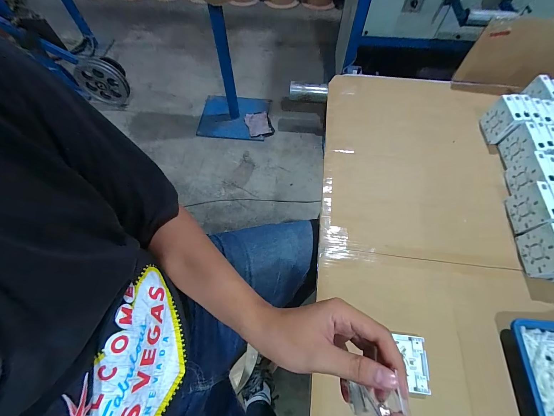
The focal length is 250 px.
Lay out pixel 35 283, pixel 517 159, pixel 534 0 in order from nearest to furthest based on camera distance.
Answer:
pixel 35 283, pixel 517 159, pixel 534 0

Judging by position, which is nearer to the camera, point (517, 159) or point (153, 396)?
point (153, 396)

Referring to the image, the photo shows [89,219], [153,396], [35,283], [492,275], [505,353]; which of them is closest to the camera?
[35,283]

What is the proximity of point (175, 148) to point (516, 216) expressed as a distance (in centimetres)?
161.5

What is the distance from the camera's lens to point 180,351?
33.0 centimetres

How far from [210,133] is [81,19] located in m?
1.579

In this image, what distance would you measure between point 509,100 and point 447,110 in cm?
13.8

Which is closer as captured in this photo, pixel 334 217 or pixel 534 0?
pixel 334 217

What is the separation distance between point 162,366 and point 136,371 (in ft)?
0.137

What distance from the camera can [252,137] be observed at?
5.375ft

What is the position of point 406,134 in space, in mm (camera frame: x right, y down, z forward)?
(363, -206, 713)

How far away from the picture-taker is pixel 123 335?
0.885ft

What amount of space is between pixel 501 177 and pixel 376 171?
301mm

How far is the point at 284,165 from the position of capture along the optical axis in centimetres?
154.4

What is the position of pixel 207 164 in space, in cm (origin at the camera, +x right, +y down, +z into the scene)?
(-42.6, -26.6, 156.6)

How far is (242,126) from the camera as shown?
1.677 meters

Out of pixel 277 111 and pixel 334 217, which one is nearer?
pixel 334 217

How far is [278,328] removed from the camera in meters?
0.260

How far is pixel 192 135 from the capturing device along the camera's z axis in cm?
168.2

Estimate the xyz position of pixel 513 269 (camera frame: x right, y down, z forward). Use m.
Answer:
(0.489, 0.127, 0.528)

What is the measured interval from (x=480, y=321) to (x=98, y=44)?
114.26 inches

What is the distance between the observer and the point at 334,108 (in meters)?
0.786

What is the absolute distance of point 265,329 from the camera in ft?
0.872
